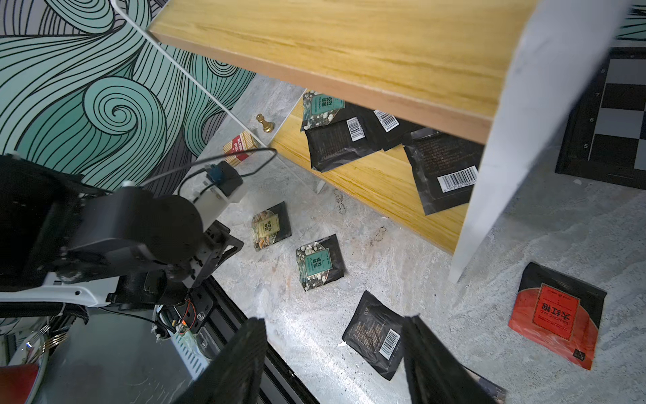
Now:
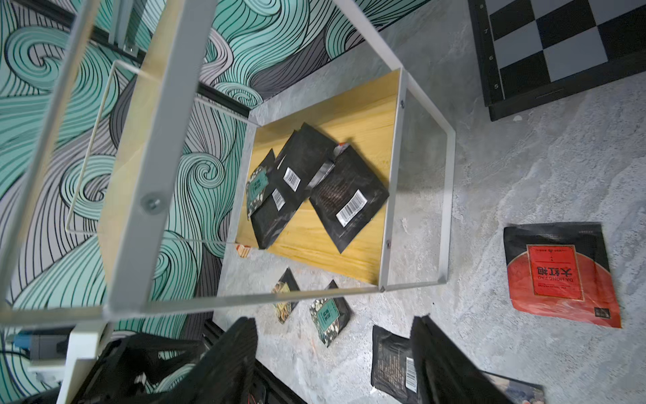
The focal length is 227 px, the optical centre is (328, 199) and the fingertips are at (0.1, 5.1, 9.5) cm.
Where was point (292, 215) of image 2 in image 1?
[369, 153]
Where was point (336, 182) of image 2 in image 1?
[450, 147]
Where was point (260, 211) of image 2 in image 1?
[324, 130]
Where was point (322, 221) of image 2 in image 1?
[415, 176]
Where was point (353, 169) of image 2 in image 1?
[474, 144]
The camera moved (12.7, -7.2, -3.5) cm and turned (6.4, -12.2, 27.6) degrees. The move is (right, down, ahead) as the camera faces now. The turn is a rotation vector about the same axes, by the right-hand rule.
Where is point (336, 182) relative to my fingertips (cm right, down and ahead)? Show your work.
In image 1: (450, 147)
Lens distortion: small
Without the rotation = (450, 147) rotated by (-6.4, 12.2, -27.6) degrees = (475, 100)
Disparity in x = 475 - 336 = 139 px
Pixels from centre = 475 - 328 = 147 px
Depth = (focal length * move right - pixels from centre * move ahead) / disparity = (227 * 12.7 - 147 * (-3.5)) / 139 = (2882.9 - (-514.5)) / 139 = 3397.4 / 139 = 24.4 cm
Right of the camera = (x - centre x) * depth / focal length = (336 - 328) * 24.4 / 227 = 0.9 cm
Down from the camera = (y - centre y) * depth / focal length = (182 - 199) * 24.4 / 227 = -1.8 cm
From the fingertips = (right, down, depth) - fingertips = (0.9, -1.8, 24.4) - (0.1, 5.1, 9.5) = (0.8, -6.9, 14.9) cm
Is that point where the fingertips would close? no
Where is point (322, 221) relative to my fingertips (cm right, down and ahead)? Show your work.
In image 1: (415, 176)
Lens distortion: small
Without the rotation = (415, 176) rotated by (-6.4, 12.2, -27.6) degrees = (455, 146)
Disparity in x = 455 - 322 = 133 px
Pixels from centre = 455 - 328 = 127 px
Depth = (focal length * move right - pixels from centre * move ahead) / disparity = (227 * 12.7 - 127 * (-3.5)) / 133 = (2882.9 - (-444.5)) / 133 = 3327.4 / 133 = 25.0 cm
Right of the camera ~ -0.6 cm
Down from the camera ~ 2.2 cm
From the fingertips = (right, down, depth) - fingertips = (-0.6, 2.2, 25.0) - (0.1, 5.1, 9.5) = (-0.7, -2.9, 15.5) cm
Is that point where the fingertips would close? no
